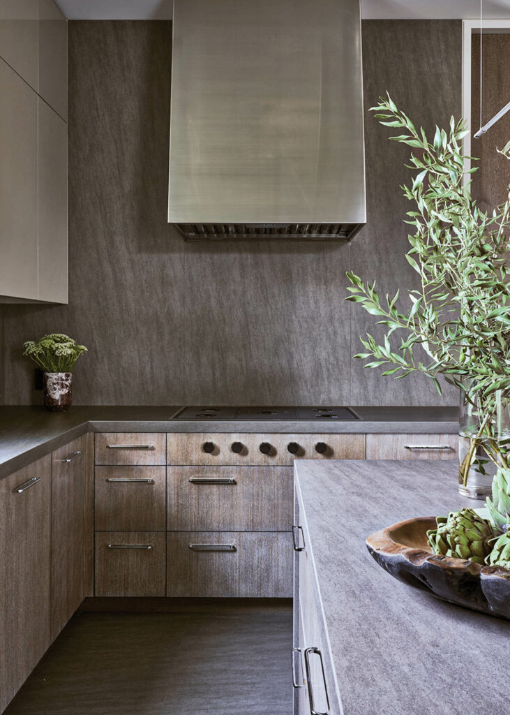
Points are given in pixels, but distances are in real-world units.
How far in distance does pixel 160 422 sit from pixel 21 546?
0.80m

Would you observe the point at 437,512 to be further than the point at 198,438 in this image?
No

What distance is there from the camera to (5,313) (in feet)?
10.0

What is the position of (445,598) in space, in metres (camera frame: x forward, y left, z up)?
(0.78, -0.26, -0.32)

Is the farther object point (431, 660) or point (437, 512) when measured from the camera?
point (437, 512)

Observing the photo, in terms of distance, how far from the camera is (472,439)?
120 cm

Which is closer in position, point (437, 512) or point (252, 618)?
point (437, 512)

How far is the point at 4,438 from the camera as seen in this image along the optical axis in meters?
2.11

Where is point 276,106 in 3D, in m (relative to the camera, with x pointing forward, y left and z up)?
(2.63, -0.10, 1.13)

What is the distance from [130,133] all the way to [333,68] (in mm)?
1090

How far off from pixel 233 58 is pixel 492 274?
216cm

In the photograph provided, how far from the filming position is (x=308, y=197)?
8.60ft

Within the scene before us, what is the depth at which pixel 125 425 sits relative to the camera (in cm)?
253

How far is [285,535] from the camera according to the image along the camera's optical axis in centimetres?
253

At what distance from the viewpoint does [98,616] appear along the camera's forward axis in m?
2.58

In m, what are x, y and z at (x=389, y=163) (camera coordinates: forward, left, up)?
(3.04, -0.70, 1.01)

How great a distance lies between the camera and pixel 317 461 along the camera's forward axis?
1.70m

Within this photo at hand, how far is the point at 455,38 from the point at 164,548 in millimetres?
2904

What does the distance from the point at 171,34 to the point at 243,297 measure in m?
1.38

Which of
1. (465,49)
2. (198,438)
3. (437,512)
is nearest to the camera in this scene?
(437,512)

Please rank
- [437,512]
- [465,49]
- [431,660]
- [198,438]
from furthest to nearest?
1. [465,49]
2. [198,438]
3. [437,512]
4. [431,660]

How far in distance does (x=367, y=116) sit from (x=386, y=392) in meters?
1.43

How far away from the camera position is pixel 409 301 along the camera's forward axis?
3.10 metres
